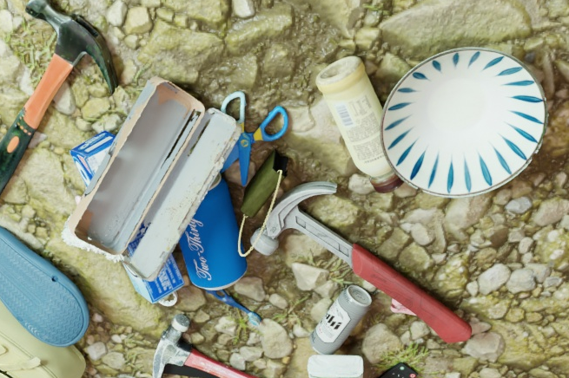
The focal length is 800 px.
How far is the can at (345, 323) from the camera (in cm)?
110.9
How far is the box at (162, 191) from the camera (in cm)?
93.3
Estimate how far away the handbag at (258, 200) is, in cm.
94.1
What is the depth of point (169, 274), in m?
0.99
